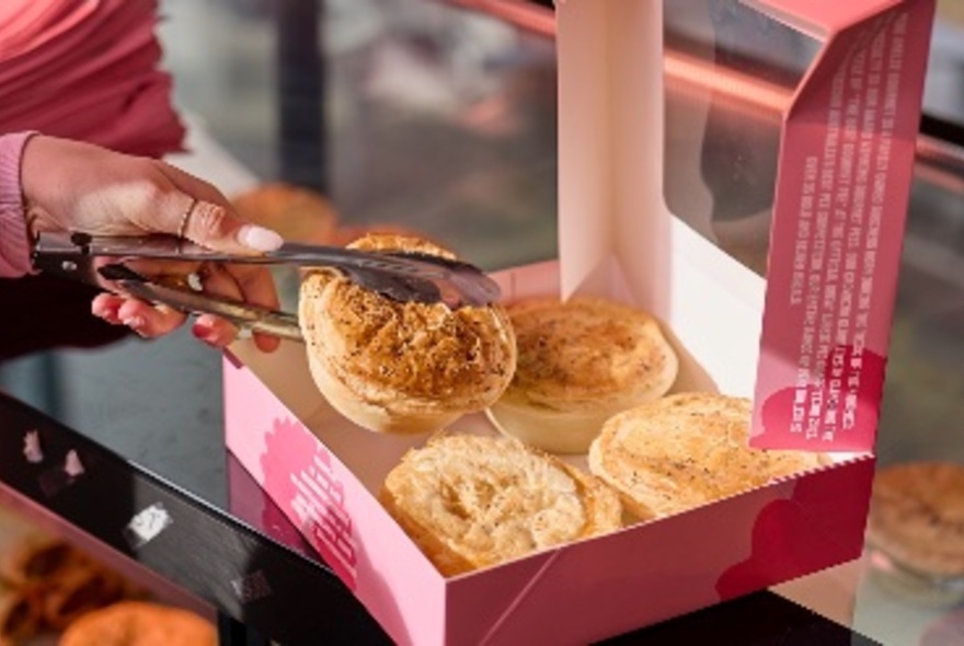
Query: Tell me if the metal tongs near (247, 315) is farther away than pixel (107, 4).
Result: nope
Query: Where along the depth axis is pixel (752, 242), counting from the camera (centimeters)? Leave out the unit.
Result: 126.8
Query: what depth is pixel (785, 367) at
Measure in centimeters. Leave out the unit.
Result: 112.8
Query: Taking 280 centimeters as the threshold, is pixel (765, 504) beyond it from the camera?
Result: nope
